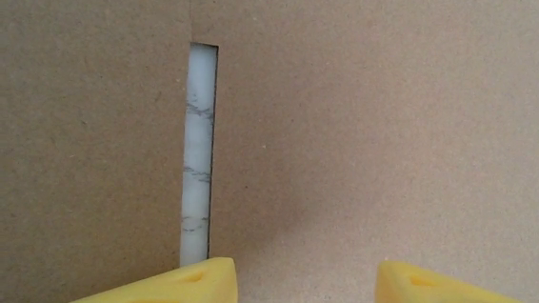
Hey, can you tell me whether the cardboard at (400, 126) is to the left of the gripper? No
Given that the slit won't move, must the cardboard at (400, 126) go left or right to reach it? Left
